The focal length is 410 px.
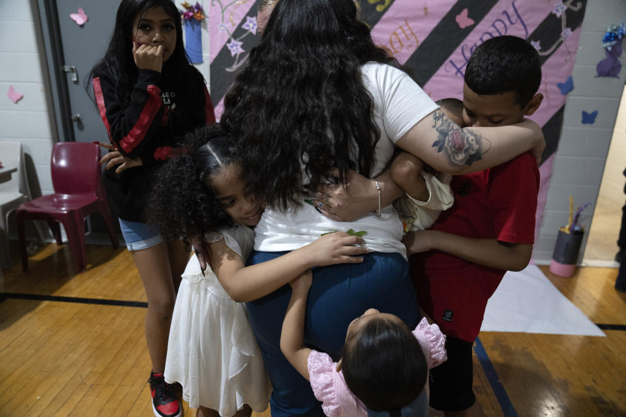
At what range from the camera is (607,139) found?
3.12m

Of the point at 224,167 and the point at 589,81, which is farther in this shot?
the point at 589,81

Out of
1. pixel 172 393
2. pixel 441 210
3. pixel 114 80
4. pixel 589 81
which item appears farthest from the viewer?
pixel 589 81

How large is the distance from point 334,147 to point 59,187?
3.15 metres

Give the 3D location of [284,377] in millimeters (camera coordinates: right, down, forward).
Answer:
(-79, 468, 1131)

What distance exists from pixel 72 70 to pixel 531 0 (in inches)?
137

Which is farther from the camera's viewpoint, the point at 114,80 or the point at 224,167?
the point at 114,80

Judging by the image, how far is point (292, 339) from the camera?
0.98 m

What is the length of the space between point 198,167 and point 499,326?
7.35 feet

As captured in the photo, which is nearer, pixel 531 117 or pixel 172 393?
pixel 172 393

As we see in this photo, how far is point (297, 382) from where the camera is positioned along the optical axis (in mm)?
1125

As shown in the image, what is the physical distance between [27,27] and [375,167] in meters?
3.31

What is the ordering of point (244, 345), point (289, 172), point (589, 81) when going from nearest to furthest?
point (289, 172), point (244, 345), point (589, 81)

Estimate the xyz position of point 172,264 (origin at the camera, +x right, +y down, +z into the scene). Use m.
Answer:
(-0.65, 0.26, 1.89)

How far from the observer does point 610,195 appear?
518 cm

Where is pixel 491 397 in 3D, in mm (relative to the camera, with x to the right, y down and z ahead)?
(861, 914, 1972)

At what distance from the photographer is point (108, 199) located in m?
3.31

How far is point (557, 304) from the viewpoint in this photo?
2.79 metres

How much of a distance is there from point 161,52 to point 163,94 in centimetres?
20

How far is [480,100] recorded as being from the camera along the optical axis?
1048mm

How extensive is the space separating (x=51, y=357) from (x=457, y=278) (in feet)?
6.86

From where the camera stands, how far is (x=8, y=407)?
1.82 metres

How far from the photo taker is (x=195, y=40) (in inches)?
123
